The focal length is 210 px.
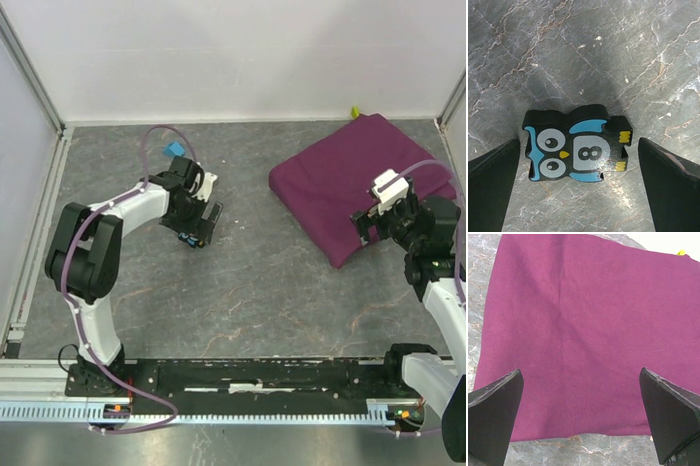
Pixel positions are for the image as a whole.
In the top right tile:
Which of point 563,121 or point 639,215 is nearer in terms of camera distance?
point 563,121

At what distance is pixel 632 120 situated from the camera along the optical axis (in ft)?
0.49

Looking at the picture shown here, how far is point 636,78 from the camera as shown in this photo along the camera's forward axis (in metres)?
0.14

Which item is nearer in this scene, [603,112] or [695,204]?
[695,204]

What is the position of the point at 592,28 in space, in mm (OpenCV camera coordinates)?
(5, -50, 119)

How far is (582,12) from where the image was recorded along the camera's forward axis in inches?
4.49

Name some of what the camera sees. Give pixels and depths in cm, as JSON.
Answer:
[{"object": "owl toy", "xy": [578, 150], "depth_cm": 13.6}]

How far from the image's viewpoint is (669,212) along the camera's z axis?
9.7 cm

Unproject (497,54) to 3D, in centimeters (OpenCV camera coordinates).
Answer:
(-5.0, -3.5, 12.0)

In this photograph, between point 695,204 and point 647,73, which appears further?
point 647,73

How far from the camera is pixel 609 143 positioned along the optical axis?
0.14 m

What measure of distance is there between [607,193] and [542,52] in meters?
0.13

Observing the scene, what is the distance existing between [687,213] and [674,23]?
0.332 feet

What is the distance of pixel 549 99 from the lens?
136 mm

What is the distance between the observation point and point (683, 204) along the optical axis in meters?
0.08

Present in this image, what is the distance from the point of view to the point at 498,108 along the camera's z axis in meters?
0.14

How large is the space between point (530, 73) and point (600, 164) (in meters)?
0.07

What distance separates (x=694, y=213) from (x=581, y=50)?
0.10 meters
